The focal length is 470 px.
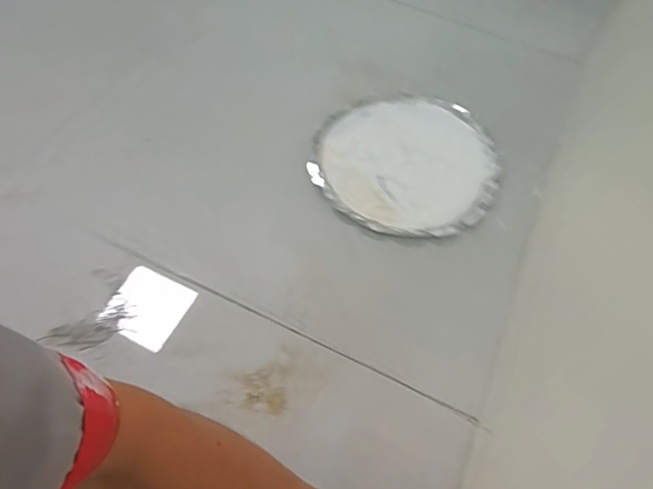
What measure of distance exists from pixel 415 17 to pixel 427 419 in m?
0.875

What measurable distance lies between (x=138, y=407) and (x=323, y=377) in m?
0.361

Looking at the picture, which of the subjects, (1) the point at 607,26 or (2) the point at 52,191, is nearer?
(2) the point at 52,191

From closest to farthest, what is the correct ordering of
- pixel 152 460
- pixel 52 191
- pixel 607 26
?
pixel 152 460, pixel 52 191, pixel 607 26

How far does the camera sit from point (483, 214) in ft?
2.520

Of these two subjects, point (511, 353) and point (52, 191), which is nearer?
point (511, 353)

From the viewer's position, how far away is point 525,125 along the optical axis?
101.7cm

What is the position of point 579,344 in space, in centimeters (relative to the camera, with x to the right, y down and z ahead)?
(32.3, 12.8, 60.3)

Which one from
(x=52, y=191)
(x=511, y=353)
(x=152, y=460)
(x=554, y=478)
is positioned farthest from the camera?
(x=52, y=191)

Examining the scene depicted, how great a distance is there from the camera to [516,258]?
0.727 metres

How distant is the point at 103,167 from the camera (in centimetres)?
87.5

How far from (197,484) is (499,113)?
3.146 ft

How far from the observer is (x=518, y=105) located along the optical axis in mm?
1038

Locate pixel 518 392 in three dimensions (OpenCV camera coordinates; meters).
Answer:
(0.241, 0.186, 0.593)

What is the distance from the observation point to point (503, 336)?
2.131 ft

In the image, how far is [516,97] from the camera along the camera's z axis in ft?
3.433

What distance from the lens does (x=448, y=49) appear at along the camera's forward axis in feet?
3.474

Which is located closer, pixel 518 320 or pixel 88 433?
pixel 88 433

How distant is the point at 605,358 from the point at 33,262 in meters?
0.905

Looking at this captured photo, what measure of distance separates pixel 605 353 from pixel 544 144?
546 mm

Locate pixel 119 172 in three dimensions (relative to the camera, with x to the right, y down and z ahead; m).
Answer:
(-0.389, -0.136, 0.891)

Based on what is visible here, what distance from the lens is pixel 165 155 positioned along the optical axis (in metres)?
0.947

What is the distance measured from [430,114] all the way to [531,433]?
55.6 cm
